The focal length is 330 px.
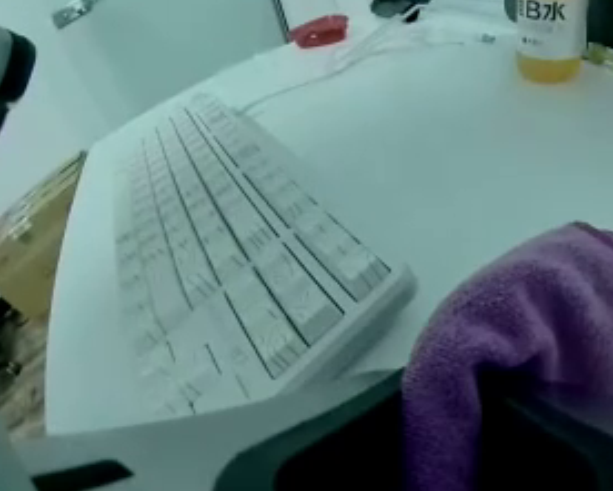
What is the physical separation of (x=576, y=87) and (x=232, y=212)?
11.89 inches

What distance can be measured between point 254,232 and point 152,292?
70 millimetres

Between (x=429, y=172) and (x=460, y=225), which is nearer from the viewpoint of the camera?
(x=460, y=225)

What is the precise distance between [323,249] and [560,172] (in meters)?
0.157

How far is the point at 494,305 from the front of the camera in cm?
8.5

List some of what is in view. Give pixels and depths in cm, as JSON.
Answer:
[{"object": "purple cloth", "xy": [563, 316], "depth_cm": 7.6}]

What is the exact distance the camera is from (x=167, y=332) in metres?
0.176

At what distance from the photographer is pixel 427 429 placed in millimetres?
84

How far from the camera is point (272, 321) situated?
14.9 centimetres

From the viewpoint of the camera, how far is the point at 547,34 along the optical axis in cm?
19.8

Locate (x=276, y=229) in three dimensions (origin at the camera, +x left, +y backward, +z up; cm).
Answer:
(1.5, -17.9, 0.8)

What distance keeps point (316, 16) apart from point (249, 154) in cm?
173.7

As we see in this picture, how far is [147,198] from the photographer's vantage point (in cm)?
27.8

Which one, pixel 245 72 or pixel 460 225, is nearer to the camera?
pixel 460 225

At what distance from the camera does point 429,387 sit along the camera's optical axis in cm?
8.5

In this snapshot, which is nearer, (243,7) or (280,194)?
(280,194)

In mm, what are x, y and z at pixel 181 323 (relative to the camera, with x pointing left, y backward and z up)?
(63, -175, -38)

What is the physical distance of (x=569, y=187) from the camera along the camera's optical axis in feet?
0.515
